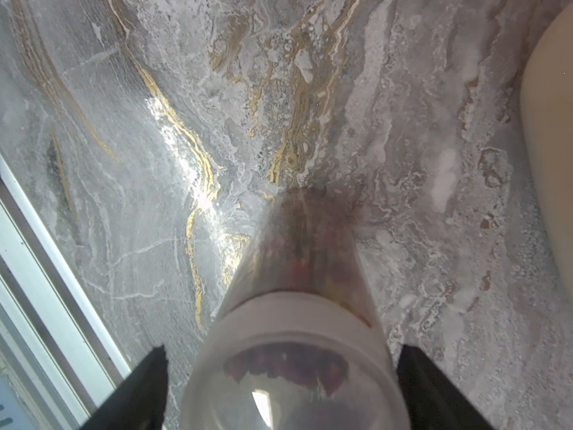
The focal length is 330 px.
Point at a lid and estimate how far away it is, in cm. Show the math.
Pixel: (294, 407)
Edges: (187, 385), (397, 385)
Size in the image = 397 - 187 = 210 px
Real size ≈ 4.8 cm
Depth = focal length · real size / size in the image = 330 · 4.8 / 210 = 7.5 cm
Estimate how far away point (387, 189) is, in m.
0.184
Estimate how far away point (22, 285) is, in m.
0.217
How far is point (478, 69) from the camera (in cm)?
16.8
